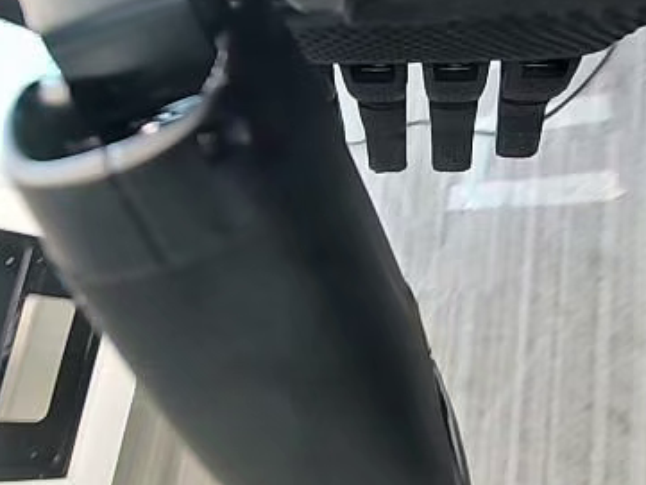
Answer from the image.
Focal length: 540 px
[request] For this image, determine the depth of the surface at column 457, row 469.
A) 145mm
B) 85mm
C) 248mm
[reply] B
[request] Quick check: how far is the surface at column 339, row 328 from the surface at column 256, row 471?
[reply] 22mm
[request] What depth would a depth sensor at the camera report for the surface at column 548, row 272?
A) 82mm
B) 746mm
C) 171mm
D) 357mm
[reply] B
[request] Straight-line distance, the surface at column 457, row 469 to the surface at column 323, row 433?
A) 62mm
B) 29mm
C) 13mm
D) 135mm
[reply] B
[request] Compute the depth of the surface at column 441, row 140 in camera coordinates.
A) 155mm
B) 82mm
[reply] A
